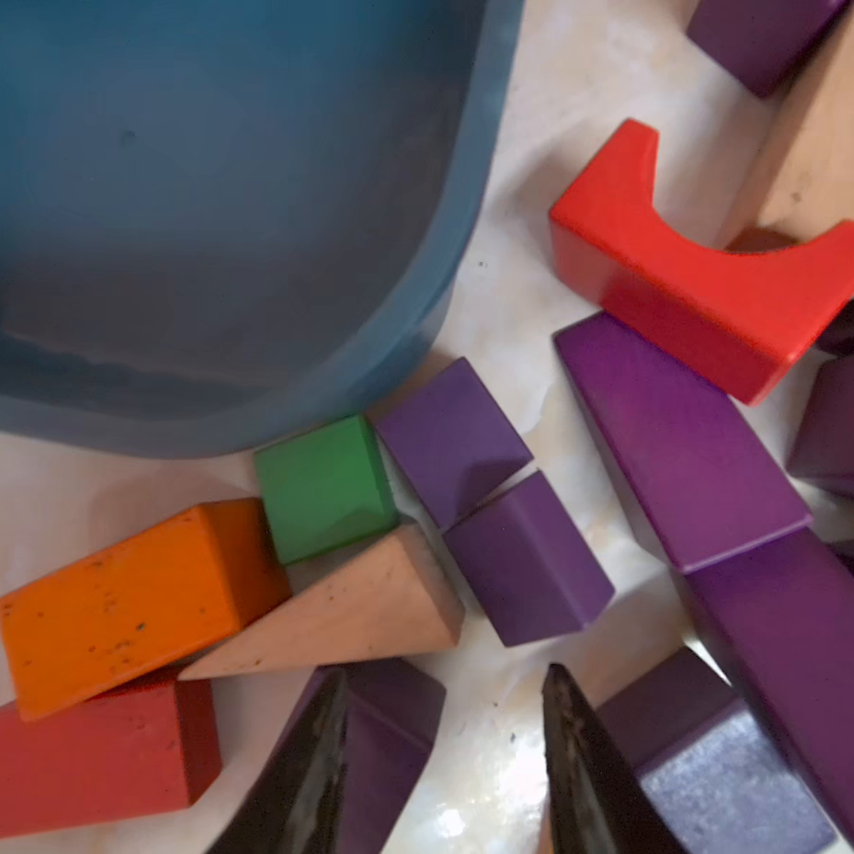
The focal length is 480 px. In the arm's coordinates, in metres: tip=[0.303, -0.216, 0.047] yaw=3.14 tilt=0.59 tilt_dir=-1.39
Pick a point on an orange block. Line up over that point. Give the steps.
Orange block: pixel (136, 606)
Spot straight below the gripper: (455, 631)
Error right in the image: about -0.071 m
Error up in the image: about 0.012 m
Image right, in the arm's axes = (cos(yaw), sin(yaw)) = (cos(3.14), sin(3.14)) = (-1.000, 0.002)
Image up, in the arm's axes = (-sin(yaw), cos(yaw)) = (-0.002, -1.000)
Move = error right * image right + error up * image up = -0.071 * (-1.000, 0.002) + 0.012 * (-0.002, -1.000) = (0.071, -0.012) m
New position = tip + move = (0.303, -0.216) + (0.071, -0.012) = (0.374, -0.228) m
Length of the move = sqrt(0.071^2 + (-0.012)^2) = 0.072 m
Lined up already (within 0.02 m)? 0.072 >= 0.02, so no
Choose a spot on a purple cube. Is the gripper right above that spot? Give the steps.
Purple cube: pixel (711, 499)
Spot straight below the gripper: (455, 631)
Error right in the image: about 0.059 m
Error up in the image: about 0.034 m
Image right, in the arm's axes = (cos(yaw), sin(yaw)) = (cos(3.14), sin(3.14)) = (-1.000, 0.002)
Image up, in the arm's axes = (-sin(yaw), cos(yaw)) = (-0.002, -1.000)
Move = error right * image right + error up * image up = 0.059 * (-1.000, 0.002) + 0.034 * (-0.002, -1.000) = (-0.059, -0.034) m
New position = tip + move = (0.303, -0.216) + (-0.059, -0.034) = (0.244, -0.250) m
Length of the move = sqrt((-0.059)^2 + (-0.034)^2) = 0.068 m
Lined up (within 0.02 m)? 0.068 >= 0.02, so no
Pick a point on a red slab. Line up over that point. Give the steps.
Red slab: pixel (122, 757)
Spot straight below the gripper: (455, 631)
Error right in the image: about -0.084 m
Error up in the image: about -0.027 m
Image right, in the arm's axes = (cos(yaw), sin(yaw)) = (cos(3.14), sin(3.14)) = (-1.000, 0.002)
Image up, in the arm's axes = (-sin(yaw), cos(yaw)) = (-0.002, -1.000)
Move = error right * image right + error up * image up = -0.084 * (-1.000, 0.002) + (-0.027) * (-0.002, -1.000) = (0.084, 0.027) m
New position = tip + move = (0.303, -0.216) + (0.084, 0.027) = (0.387, -0.189) m
Length of the move = sqrt(0.084^2 + 0.027^2) = 0.088 m
Lined up already (within 0.02 m)? 0.088 >= 0.02, so no
